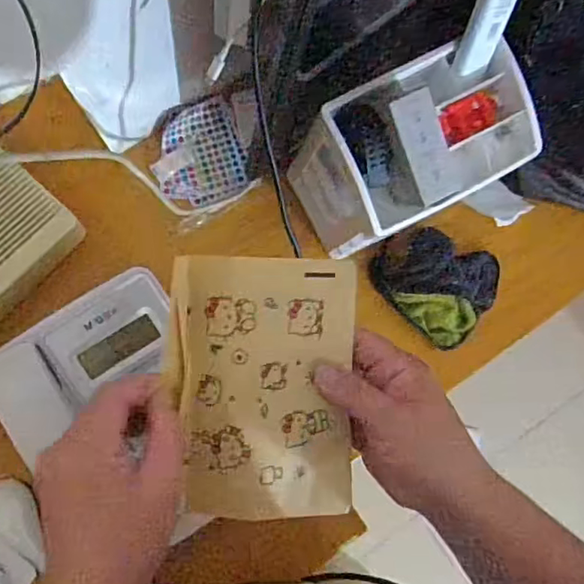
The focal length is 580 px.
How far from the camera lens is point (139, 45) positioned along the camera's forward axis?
1.879ft

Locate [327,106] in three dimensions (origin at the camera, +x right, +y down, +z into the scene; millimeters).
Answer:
(32, -174, 548)

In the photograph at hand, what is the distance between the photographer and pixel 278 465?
1.159ft

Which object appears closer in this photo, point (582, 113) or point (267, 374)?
point (267, 374)

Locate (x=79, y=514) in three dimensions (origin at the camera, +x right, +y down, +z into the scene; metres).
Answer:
(-0.106, 0.110, 0.278)

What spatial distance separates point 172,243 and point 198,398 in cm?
43.0

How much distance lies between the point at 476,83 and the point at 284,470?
43.7 centimetres

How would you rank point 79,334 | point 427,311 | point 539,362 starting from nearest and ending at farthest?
point 79,334
point 427,311
point 539,362

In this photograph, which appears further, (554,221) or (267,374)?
(554,221)

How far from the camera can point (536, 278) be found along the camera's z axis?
862 millimetres

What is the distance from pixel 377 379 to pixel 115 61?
427 mm

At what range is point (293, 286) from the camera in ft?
1.141

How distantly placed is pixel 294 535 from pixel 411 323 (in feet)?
1.132

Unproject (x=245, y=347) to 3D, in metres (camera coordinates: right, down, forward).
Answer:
(-0.028, 0.033, 0.343)

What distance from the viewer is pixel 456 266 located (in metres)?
0.739

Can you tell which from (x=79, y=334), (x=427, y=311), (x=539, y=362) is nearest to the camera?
(x=79, y=334)

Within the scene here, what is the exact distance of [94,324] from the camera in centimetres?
44.2

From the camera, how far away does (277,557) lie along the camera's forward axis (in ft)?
1.611

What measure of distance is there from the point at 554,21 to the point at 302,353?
702 mm

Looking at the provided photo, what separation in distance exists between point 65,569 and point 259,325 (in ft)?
0.534

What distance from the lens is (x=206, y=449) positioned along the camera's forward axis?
349 mm

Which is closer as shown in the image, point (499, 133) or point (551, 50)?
point (499, 133)

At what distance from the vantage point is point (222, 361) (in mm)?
344
